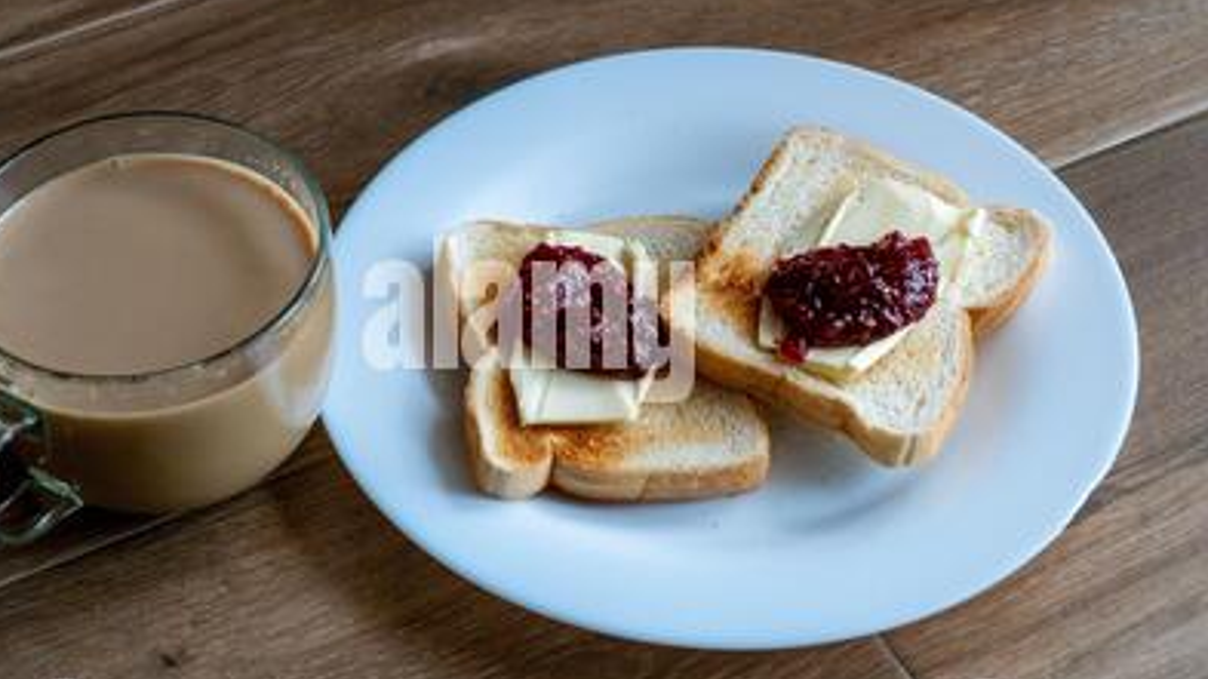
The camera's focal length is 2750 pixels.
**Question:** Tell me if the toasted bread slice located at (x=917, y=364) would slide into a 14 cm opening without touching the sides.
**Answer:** yes

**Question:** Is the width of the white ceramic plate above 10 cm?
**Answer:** yes

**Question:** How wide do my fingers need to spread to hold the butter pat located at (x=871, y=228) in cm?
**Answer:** around 4.3 cm

